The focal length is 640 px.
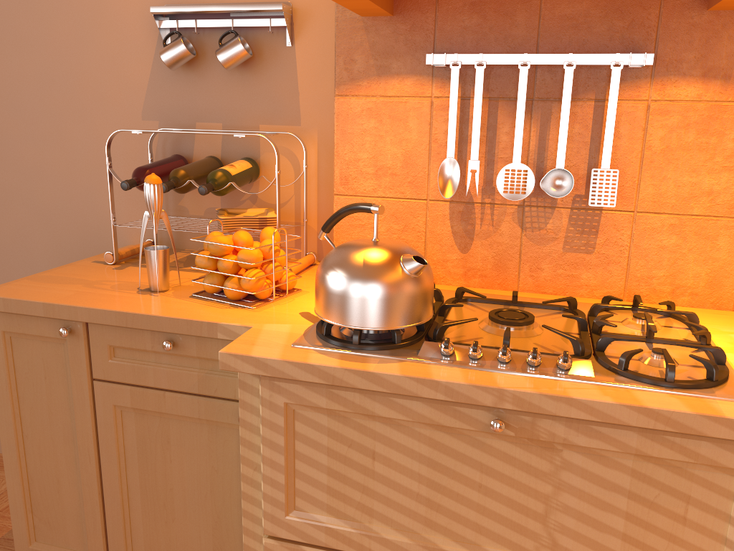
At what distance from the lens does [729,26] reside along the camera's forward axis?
1.38 m

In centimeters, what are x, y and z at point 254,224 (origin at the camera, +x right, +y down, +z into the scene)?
(-30, -14, 170)

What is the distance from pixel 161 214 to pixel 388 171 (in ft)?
1.90

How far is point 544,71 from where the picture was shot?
1495 millimetres

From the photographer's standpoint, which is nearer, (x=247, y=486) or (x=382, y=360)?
(x=382, y=360)

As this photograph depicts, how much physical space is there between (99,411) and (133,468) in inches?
6.4

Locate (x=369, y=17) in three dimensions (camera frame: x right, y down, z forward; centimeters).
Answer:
(1, -64, 157)

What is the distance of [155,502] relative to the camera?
5.09 ft

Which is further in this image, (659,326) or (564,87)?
(564,87)

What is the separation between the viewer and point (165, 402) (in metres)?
1.46

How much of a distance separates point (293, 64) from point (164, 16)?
43 cm

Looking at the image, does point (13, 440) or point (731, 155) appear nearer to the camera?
point (731, 155)

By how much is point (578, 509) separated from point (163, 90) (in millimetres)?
1611

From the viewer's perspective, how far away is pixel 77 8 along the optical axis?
195 cm

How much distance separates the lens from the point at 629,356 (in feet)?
3.61

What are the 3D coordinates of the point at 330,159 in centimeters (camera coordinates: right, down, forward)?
(-10, -34, 184)

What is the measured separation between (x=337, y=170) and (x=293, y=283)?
1.11 feet

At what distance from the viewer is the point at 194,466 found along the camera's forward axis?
149 cm

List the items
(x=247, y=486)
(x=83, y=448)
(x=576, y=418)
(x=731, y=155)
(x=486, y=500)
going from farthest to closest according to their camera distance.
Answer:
(x=83, y=448) → (x=731, y=155) → (x=247, y=486) → (x=486, y=500) → (x=576, y=418)

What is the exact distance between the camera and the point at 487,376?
1.10 meters

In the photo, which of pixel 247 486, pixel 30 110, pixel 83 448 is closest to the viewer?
pixel 247 486

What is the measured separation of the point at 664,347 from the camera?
48.8 inches

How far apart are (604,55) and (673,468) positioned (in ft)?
2.93
